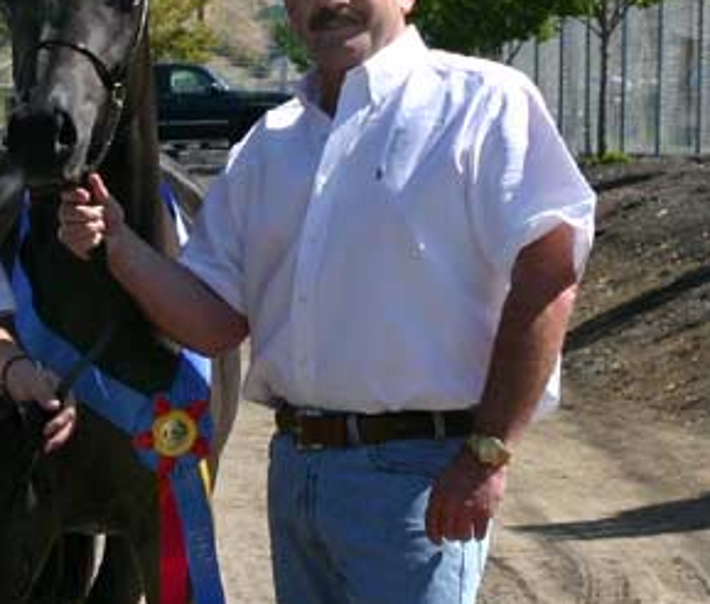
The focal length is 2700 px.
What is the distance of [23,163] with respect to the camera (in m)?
5.08

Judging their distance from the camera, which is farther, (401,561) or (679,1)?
(679,1)

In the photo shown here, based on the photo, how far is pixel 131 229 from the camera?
5699 mm

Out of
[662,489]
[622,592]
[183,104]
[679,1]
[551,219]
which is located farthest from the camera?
[183,104]

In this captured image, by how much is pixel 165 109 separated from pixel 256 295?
142ft

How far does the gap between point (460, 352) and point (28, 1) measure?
1157 millimetres

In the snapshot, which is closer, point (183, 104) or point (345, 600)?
point (345, 600)

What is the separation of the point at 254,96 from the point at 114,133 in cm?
4486

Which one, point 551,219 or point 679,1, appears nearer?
point 551,219

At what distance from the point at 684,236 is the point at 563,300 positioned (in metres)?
18.9

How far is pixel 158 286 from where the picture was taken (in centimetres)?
528

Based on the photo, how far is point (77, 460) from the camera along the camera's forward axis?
573 centimetres

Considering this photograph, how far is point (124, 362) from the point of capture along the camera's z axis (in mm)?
5741

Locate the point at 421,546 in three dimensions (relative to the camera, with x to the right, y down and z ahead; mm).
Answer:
(121, 446, 4939)

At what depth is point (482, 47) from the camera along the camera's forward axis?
43.6 metres

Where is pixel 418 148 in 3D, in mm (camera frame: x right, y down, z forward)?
(115, -279, 4957)

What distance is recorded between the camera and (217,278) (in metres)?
5.32

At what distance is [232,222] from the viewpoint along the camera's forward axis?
17.4 ft

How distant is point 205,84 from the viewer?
1989 inches

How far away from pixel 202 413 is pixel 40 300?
1.43 feet

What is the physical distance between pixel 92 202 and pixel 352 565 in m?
0.90

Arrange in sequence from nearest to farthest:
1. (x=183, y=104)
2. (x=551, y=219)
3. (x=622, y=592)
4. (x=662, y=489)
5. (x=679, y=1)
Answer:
1. (x=551, y=219)
2. (x=622, y=592)
3. (x=662, y=489)
4. (x=679, y=1)
5. (x=183, y=104)

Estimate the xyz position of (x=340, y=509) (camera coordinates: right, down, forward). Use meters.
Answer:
(-0.03, 0.38, 5.00)
